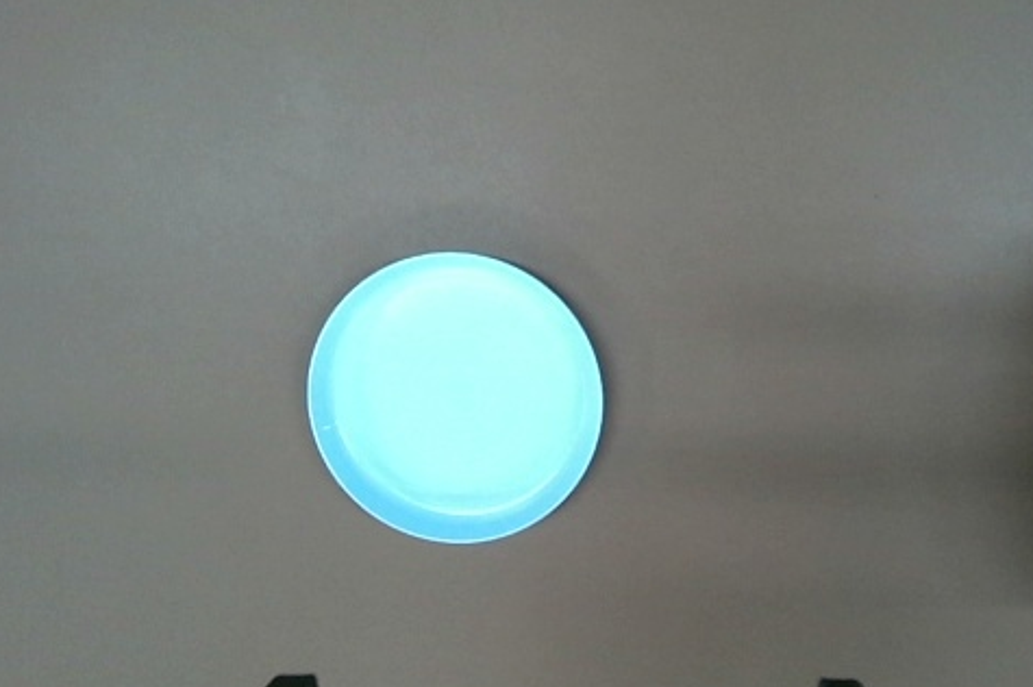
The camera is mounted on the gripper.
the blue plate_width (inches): 7.4
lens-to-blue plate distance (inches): 21.4
